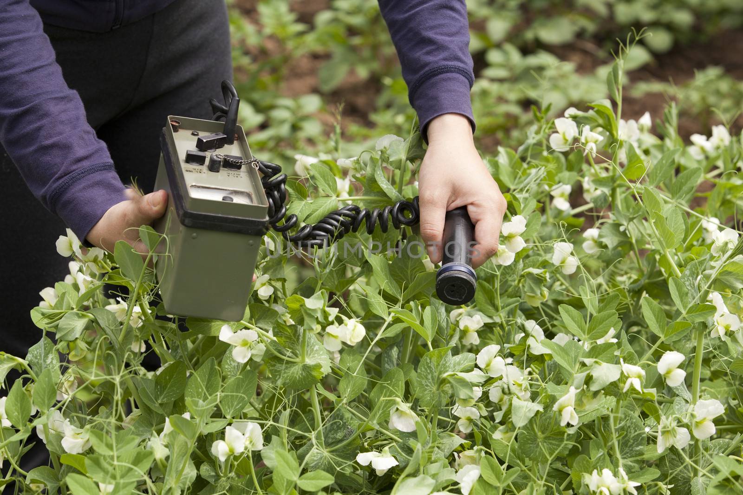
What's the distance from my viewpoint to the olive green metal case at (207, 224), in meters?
1.017 meters
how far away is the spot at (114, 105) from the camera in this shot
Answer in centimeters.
152.3 centimeters
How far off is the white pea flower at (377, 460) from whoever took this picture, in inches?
42.4 inches
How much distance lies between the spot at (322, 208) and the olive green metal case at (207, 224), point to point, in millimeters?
252 millimeters
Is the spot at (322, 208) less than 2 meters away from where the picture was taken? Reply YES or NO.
YES
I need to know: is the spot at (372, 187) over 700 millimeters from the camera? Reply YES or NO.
YES
